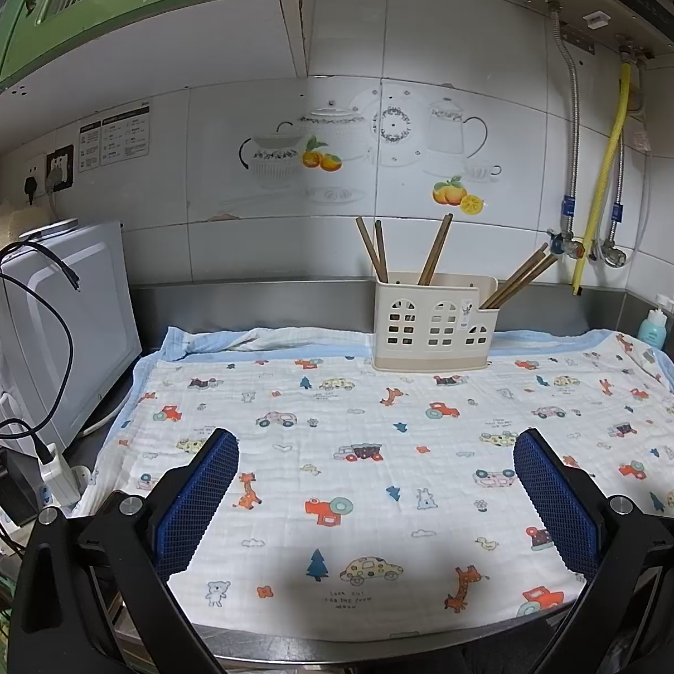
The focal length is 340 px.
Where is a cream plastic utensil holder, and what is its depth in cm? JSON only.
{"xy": [435, 327], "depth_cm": 51.0}
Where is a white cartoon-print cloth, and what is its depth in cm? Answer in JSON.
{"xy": [376, 510], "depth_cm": 30.1}
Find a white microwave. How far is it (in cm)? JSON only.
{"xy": [94, 256], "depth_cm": 35.7}
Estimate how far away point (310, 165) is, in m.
0.513
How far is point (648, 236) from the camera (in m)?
0.612
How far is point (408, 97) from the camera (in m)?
0.482
